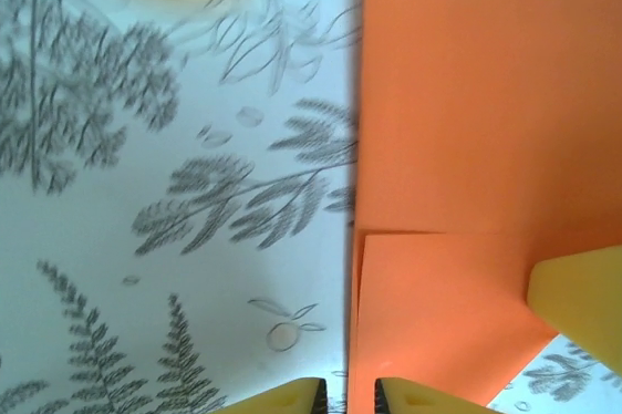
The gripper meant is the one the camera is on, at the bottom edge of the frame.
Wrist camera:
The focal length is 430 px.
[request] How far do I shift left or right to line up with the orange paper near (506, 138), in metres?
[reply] It comes to 0.049 m to the right.
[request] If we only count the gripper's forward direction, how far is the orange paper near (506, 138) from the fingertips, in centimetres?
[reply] The orange paper near (506, 138) is 6.6 cm ahead.
